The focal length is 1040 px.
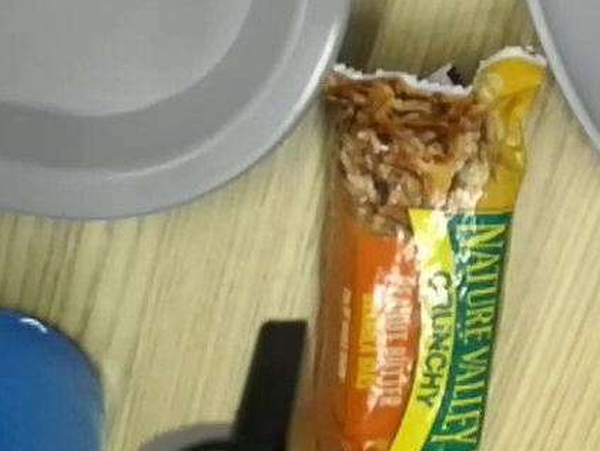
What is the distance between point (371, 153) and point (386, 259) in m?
0.024

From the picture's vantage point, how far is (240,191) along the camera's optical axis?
25.4 centimetres

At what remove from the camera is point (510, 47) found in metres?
0.227

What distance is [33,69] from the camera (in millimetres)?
238

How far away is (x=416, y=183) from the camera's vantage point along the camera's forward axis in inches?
8.94

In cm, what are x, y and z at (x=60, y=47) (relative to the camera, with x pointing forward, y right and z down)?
(23.6, -5.2, -3.9)

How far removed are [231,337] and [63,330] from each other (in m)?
0.042

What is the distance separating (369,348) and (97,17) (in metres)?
0.096

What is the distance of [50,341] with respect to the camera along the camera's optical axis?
0.259 meters

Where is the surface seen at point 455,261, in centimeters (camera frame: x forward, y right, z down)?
(23.3, 3.5, 0.8)

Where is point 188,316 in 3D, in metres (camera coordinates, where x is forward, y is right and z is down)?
(0.266, -0.028, 0.023)

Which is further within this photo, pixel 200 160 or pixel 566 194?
pixel 566 194

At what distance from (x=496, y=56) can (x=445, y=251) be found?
0.045m

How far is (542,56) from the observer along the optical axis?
0.748ft

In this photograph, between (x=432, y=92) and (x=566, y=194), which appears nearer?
(x=432, y=92)

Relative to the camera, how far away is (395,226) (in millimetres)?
230

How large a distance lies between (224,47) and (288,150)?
29 mm

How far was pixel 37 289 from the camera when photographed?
0.859 feet

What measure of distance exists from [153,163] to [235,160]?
0.059 feet

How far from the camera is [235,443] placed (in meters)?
0.119
